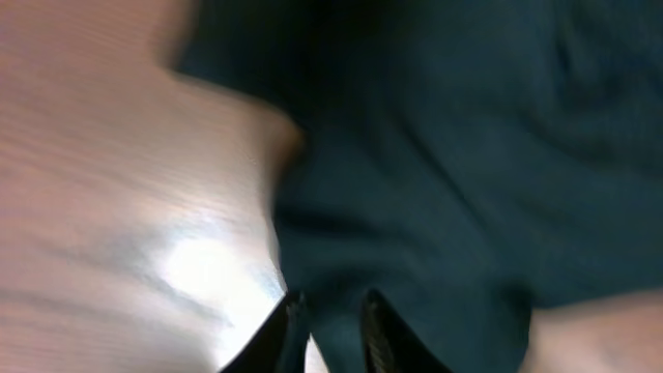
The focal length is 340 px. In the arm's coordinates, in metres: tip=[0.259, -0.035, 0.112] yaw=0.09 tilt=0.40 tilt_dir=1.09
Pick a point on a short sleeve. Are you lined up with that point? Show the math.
Short sleeve: at (244, 47)
Spot straight below the gripper: (288, 215)
Offset right in the picture ≈ -0.025 m
Offset up in the picture ≈ 0.101 m
Picture right, in the arm's axes = (cos(yaw), sin(yaw)) = (cos(0.09), sin(0.09)) = (0.996, 0.090)
Picture up, in the arm's axes = (-sin(yaw), cos(yaw)) = (-0.090, 0.996)
Move = offset right · picture right + offset up · picture up = -0.025 · (0.996, 0.090) + 0.101 · (-0.090, 0.996) = (-0.034, 0.098) m
Goal = tip + move = (0.259, -0.035) + (-0.034, 0.098) = (0.225, 0.063) m
Length of the move = √((-0.034)² + 0.098²) = 0.104 m
Lined up (within 0.02 m)? 0.104 ≥ 0.02, so no
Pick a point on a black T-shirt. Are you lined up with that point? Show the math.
Black T-shirt: at (470, 197)
Spot straight below the gripper: (288, 215)
Offset right in the picture ≈ 0.129 m
Offset up in the picture ≈ 0.009 m
Picture right, in the arm's axes = (cos(yaw), sin(yaw)) = (cos(0.09), sin(0.09)) = (0.996, 0.090)
Picture up, in the arm's axes = (-sin(yaw), cos(yaw)) = (-0.090, 0.996)
Move = offset right · picture right + offset up · picture up = 0.129 · (0.996, 0.090) + 0.009 · (-0.090, 0.996) = (0.128, 0.021) m
Goal = tip + move = (0.259, -0.035) + (0.128, 0.021) = (0.387, -0.014) m
Length of the move = √(0.128² + 0.021²) = 0.130 m
Lined up (within 0.02 m)? 0.130 ≥ 0.02, so no
